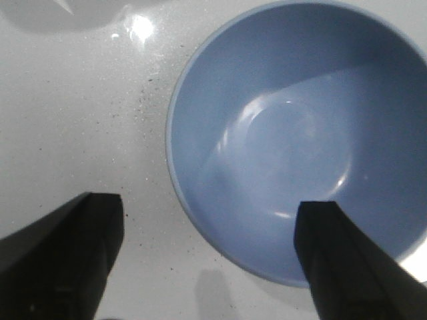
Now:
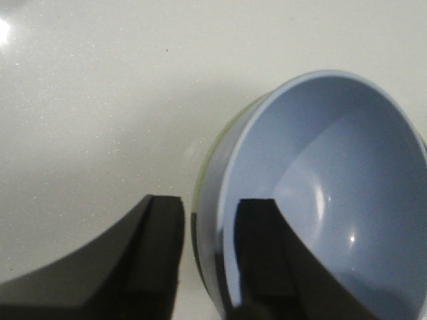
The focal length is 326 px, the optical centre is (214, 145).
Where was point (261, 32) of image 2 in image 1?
out of view
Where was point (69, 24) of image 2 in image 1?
out of view
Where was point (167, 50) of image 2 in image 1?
out of view
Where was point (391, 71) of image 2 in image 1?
out of view
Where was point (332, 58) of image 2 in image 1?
out of view
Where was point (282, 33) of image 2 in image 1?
out of view
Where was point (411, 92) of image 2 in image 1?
out of view
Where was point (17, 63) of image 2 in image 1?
out of view
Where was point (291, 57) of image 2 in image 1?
out of view
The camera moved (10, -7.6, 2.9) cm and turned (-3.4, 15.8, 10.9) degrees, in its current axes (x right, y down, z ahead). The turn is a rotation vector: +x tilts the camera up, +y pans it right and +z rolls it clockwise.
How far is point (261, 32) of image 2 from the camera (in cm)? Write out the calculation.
Match in image 1: out of view, so can't triangulate
Depth ≈ 21.9 cm
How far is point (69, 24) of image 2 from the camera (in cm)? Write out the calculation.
Match in image 1: out of view, so can't triangulate
Depth ≈ 19.7 cm
